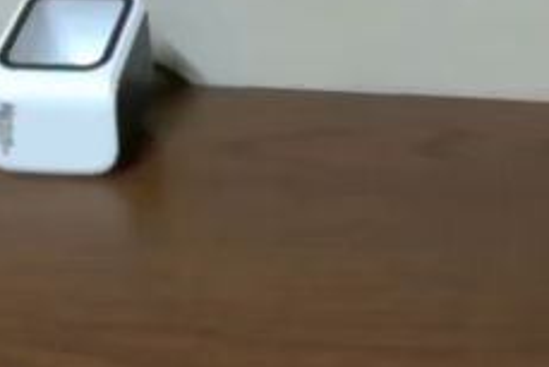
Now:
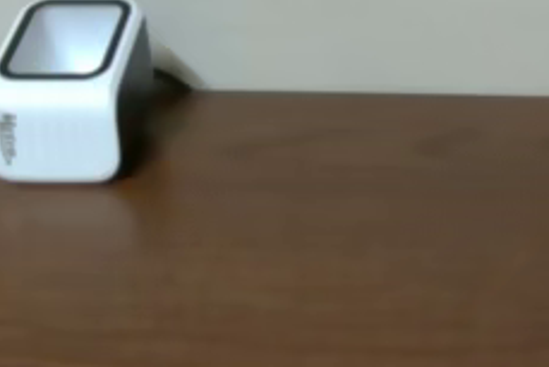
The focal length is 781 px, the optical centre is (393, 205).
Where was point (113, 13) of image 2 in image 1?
[116, 5]
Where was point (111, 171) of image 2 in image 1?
[109, 164]
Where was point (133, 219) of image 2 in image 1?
[129, 213]
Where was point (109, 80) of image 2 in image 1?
[109, 72]
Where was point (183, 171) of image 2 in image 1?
[180, 165]
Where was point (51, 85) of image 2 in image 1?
[51, 75]
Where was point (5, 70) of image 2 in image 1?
[5, 60]
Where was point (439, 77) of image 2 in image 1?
[440, 79]
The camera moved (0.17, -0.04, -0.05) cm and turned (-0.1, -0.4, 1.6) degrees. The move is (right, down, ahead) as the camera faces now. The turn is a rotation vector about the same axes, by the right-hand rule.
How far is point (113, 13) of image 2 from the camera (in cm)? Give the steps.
Same point in image 1: (116, 5)
Lens distortion: small
Corrected for the turn = (116, 5) rotated by (0.1, 0.4, -1.6) degrees = (117, 12)
Parallax in x = 117 - 113 = 4 px, too small to triangulate
Depth ≈ 50.6 cm
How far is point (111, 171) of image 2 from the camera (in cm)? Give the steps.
Same point in image 1: (109, 164)
Lens distortion: small
Corrected for the turn = (109, 164) rotated by (0.1, 0.4, -1.6) degrees = (114, 171)
Parallax in x = 114 - 111 = 3 px, too small to triangulate
Depth ≈ 47.0 cm
